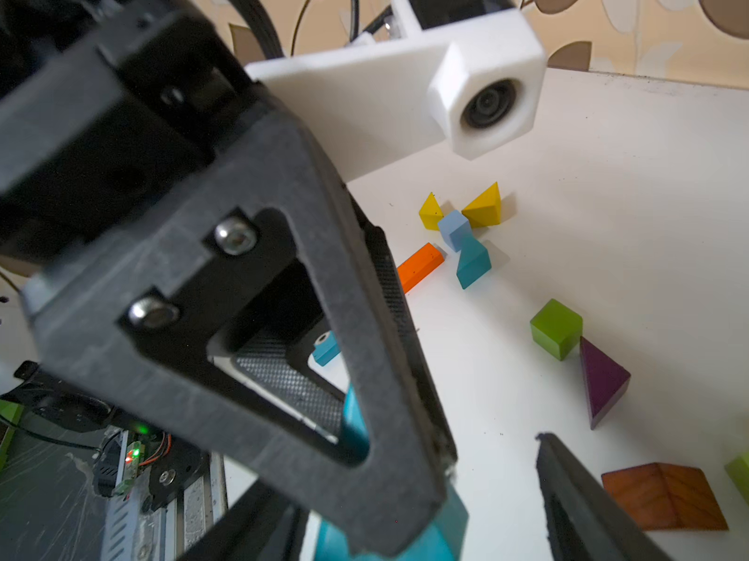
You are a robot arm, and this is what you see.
Say how far the tool tip is from the green cube @ (555, 324). Answer: The gap is 19.3 cm.
Say how far the tool tip is from the orange bar. Answer: The gap is 29.3 cm.
